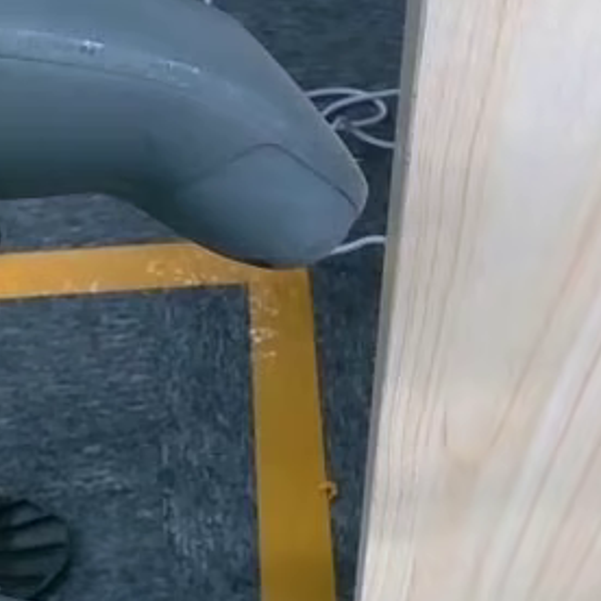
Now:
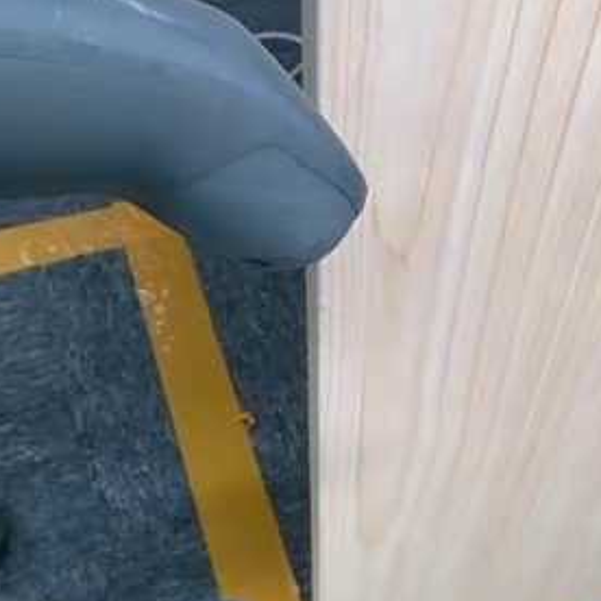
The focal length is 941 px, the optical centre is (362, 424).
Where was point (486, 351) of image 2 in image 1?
[559, 555]
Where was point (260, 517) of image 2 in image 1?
[321, 594]
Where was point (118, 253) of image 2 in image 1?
[240, 290]
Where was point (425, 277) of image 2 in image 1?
[497, 487]
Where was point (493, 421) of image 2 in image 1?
out of view
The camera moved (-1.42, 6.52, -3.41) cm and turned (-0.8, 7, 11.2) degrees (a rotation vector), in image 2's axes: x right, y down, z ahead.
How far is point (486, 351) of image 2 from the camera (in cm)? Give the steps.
In image 1: (559, 555)
Lens distortion: small
Corrected for the turn = (559, 555) rotated by (0.8, -7, -11.2) degrees = (462, 510)
Shift in y = 510 - 351 = 159 px
Pixels from centre = 510 - 424 = 86 px
Depth = (focal length × move down - pixels from centre × move ahead) / shift = (941 × 6.52 - 86 × (-3.41)) / 159 = (6135.32 - (-293.26)) / 159 = 6428.58 / 159 = 40.4 cm
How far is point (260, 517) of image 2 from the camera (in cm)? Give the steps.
In image 1: (321, 594)
Lens distortion: small
Corrected for the turn = (321, 594) rotated by (0.8, -7, -11.2) degrees = (239, 598)
Shift in y = 598 - 517 = 81 px
Pixels from centre = 598 - 424 = 174 px
Depth = (focal length × move down - pixels from centre × move ahead) / shift = (941 × 6.52 - 174 × (-3.41)) / 81 = (6135.32 - (-593.34)) / 81 = 6728.66 / 81 = 83.1 cm
